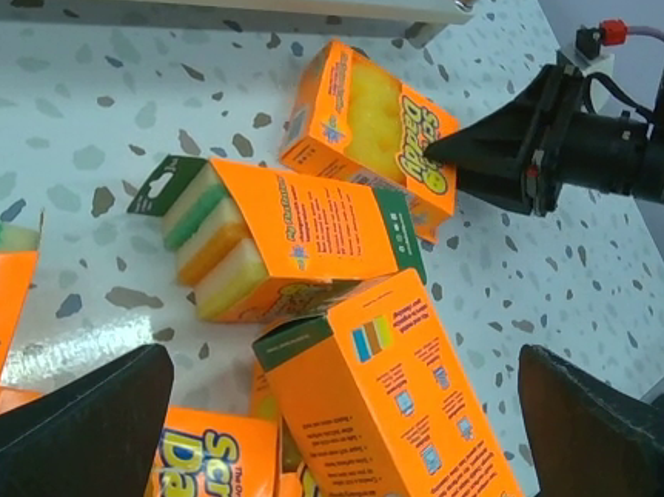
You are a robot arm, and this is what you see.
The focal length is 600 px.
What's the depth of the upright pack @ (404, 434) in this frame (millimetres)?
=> The upright pack @ (404, 434) sits 272 millimetres from the camera.
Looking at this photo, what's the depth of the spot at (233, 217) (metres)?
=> The spot at (233, 217) appears at a camera distance of 0.313 metres.
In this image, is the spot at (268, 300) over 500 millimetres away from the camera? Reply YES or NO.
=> NO
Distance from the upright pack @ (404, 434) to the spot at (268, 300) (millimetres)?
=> The 3D distance between the spot at (268, 300) and the upright pack @ (404, 434) comes to 112 millimetres.
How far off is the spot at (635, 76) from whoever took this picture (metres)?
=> From where the picture was taken, the spot at (635, 76) is about 0.766 metres away.
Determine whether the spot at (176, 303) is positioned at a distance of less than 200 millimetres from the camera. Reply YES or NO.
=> NO
